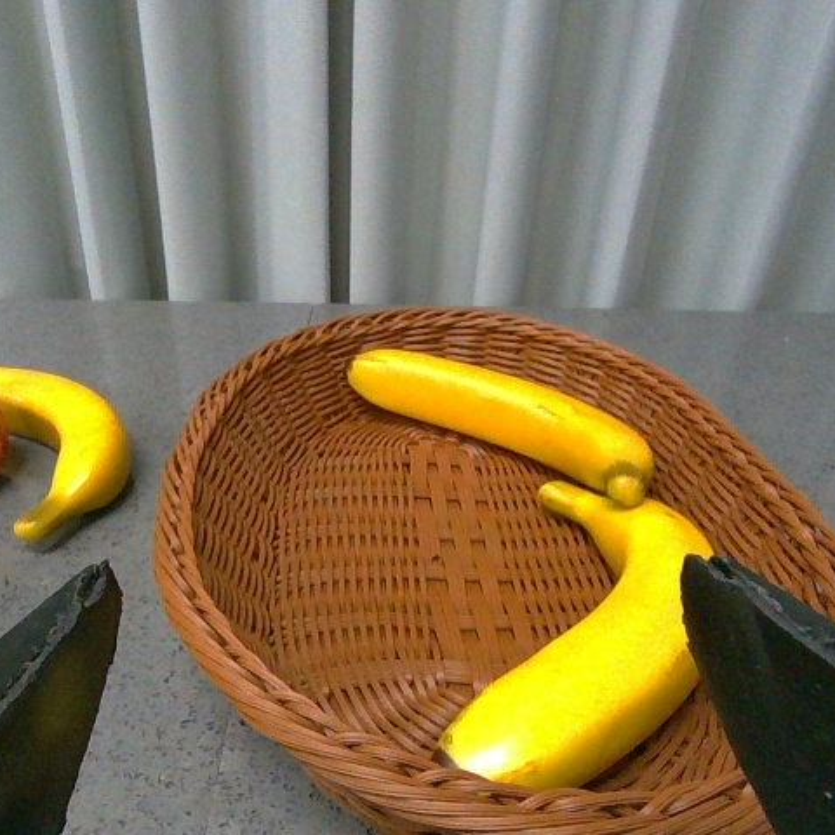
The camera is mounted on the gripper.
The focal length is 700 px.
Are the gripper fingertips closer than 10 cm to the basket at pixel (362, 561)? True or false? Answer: false
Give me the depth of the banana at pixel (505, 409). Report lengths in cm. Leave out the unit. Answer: 38.1
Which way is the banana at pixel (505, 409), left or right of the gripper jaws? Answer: right
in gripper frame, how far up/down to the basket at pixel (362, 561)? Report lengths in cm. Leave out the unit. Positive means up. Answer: -14.9
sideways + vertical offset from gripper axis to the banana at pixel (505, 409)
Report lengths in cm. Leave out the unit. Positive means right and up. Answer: [9.2, -11.3]
